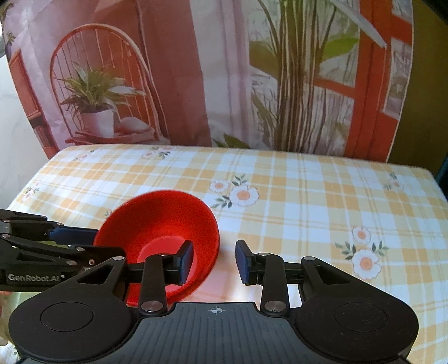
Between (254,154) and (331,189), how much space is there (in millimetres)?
145

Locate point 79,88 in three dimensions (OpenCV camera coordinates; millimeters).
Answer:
(-380, -304, 443)

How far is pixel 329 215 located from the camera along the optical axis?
234 mm

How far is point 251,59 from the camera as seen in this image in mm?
304

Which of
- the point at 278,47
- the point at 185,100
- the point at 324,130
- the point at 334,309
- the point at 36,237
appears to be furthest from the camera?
the point at 185,100

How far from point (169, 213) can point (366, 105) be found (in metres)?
0.37

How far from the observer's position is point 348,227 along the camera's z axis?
21.6cm

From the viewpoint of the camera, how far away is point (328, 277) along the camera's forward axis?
73 mm

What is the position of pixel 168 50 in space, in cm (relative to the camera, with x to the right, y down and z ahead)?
(-8.8, -28.4, 32.9)

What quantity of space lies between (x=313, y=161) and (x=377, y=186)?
11.8 centimetres

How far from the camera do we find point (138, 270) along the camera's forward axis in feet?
0.29

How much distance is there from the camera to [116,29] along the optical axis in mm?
302

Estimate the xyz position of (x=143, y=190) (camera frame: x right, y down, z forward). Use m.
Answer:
(-0.109, -0.009, 0.312)

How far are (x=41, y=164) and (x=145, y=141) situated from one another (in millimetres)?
829

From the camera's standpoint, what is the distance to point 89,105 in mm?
477

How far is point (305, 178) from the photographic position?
288mm

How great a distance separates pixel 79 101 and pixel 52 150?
0.39 meters

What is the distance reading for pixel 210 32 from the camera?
285mm

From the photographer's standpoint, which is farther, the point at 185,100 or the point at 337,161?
the point at 185,100

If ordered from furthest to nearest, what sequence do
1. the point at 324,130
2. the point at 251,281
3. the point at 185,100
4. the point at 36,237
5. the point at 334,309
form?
the point at 185,100 > the point at 324,130 > the point at 36,237 > the point at 251,281 > the point at 334,309

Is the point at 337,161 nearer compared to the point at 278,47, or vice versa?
the point at 278,47

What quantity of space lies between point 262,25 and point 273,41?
36mm
